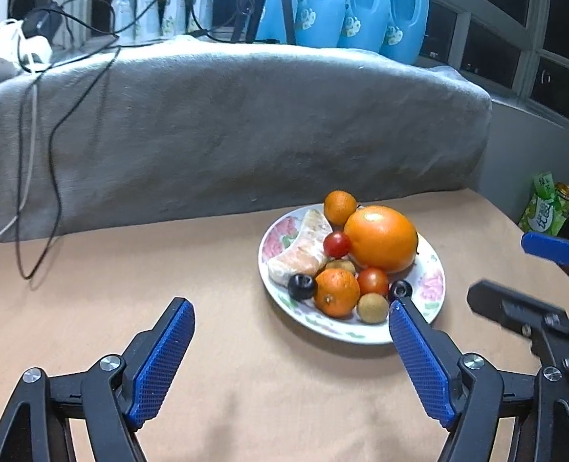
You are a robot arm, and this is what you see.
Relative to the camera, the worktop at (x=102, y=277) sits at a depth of 25.5 cm.
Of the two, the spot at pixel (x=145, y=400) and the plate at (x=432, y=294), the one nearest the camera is the spot at pixel (x=145, y=400).
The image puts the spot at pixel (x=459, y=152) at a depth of 39.0 cm.
